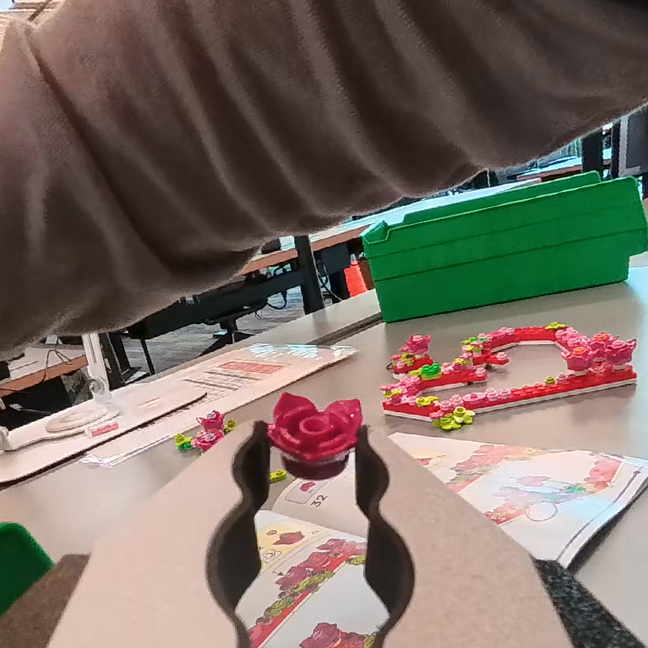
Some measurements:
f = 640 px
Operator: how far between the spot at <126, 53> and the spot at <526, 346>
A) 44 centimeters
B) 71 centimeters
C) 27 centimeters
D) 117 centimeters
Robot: A
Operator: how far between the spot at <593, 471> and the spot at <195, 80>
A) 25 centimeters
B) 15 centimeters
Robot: A
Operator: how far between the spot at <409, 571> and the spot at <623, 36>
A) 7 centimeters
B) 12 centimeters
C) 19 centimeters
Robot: C
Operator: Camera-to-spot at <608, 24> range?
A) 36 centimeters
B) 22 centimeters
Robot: B
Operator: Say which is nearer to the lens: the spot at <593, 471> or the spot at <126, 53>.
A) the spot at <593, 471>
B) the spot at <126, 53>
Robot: B
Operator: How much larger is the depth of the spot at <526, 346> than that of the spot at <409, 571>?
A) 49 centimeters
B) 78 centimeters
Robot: A
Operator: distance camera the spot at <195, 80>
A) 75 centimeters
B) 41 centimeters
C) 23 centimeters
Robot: C
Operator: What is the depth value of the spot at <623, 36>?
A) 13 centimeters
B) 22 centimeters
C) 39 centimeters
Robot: B
